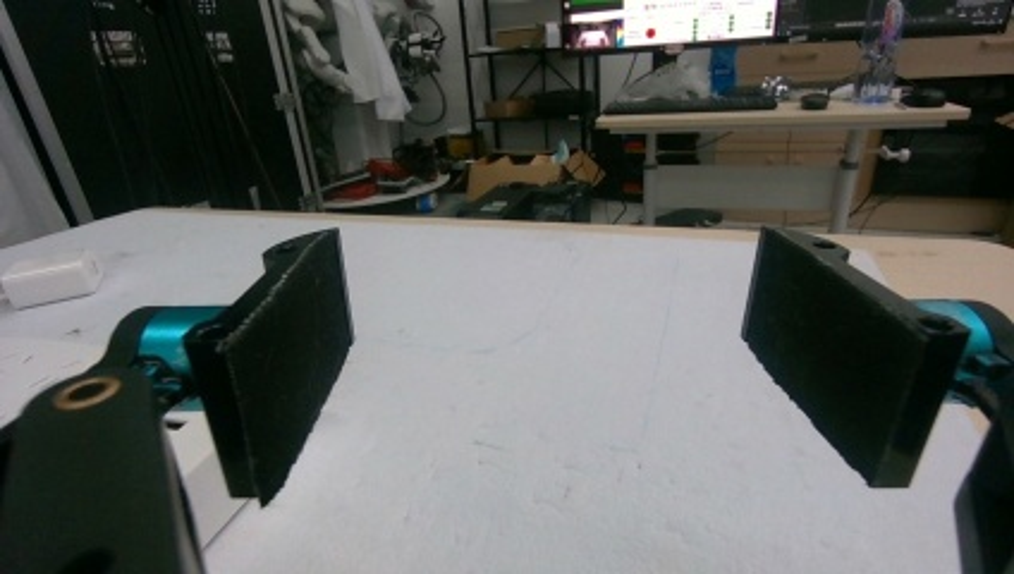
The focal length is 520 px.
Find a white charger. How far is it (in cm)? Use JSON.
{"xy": [44, 281], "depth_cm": 38.8}
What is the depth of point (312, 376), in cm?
8.9
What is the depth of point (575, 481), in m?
0.19
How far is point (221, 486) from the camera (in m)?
0.18
